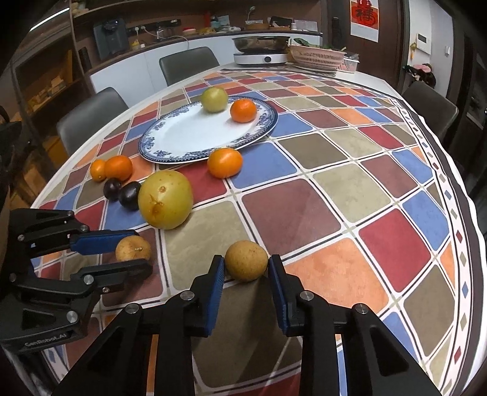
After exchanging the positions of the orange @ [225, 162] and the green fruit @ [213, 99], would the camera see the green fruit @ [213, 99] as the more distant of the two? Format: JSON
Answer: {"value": "no"}
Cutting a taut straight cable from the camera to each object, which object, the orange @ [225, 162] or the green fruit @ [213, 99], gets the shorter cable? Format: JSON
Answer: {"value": "the orange"}
